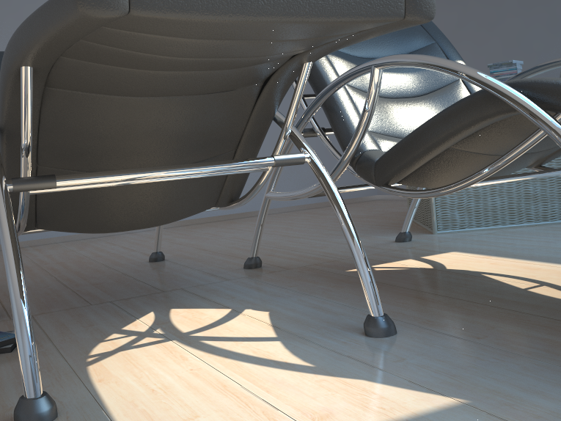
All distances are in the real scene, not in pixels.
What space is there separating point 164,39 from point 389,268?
148 cm

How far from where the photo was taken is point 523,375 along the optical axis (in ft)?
3.87

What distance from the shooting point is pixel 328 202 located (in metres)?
5.29

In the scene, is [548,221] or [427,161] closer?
[427,161]

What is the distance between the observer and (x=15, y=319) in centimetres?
119

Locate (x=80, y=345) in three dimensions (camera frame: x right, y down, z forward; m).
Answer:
(-0.51, 0.34, 1.65)

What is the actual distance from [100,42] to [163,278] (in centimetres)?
156

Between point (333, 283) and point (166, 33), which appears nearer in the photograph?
point (166, 33)

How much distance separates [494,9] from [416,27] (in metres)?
1.95

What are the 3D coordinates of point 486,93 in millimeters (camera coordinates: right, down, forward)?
(464, -263, 1464)

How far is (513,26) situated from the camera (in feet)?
13.3

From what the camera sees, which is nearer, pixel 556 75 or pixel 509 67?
pixel 509 67

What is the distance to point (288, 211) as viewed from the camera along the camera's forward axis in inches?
202

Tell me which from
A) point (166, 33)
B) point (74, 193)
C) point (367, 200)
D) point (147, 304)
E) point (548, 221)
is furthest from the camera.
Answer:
point (367, 200)

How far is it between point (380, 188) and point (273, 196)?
553 millimetres

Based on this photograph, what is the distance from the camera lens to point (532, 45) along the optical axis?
3948 mm

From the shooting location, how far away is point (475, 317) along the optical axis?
159 cm

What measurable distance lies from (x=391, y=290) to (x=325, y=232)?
1.62 m

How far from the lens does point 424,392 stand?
1.14 metres

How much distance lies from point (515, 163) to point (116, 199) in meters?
1.16

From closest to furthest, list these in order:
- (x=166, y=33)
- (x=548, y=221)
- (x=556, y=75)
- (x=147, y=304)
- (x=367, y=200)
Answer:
(x=166, y=33) < (x=147, y=304) < (x=548, y=221) < (x=556, y=75) < (x=367, y=200)

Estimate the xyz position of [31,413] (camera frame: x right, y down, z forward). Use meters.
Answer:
(-0.43, 0.35, 1.14)

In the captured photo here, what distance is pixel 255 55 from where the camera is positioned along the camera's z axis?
4.02ft
